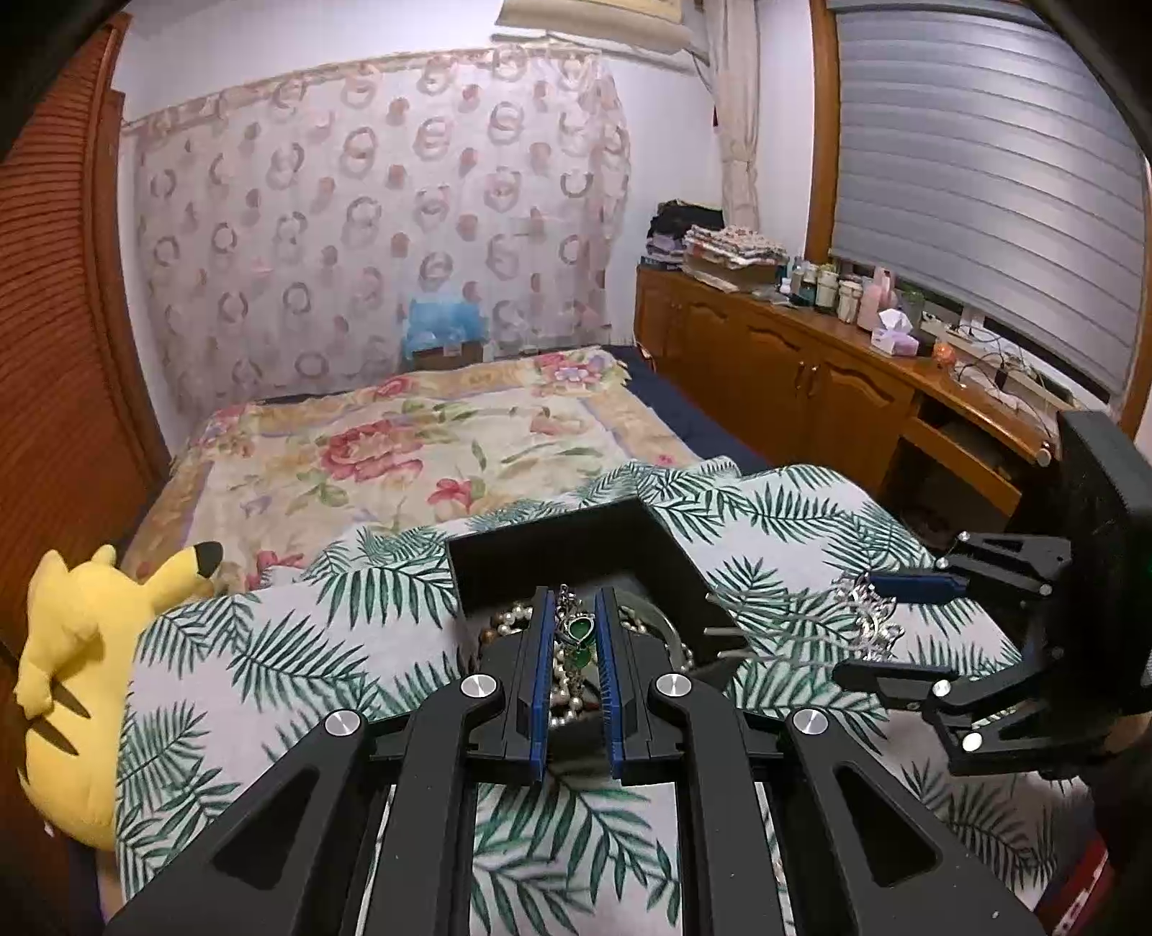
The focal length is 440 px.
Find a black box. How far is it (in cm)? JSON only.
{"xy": [546, 546], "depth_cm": 27.6}
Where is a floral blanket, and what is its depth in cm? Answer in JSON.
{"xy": [404, 447], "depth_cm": 98.3}
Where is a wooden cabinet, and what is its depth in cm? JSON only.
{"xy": [792, 359], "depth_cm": 133.9}
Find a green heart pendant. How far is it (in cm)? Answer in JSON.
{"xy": [576, 632], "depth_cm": 13.0}
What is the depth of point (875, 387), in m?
1.064
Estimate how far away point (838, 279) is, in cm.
138.0
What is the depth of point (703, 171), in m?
1.784
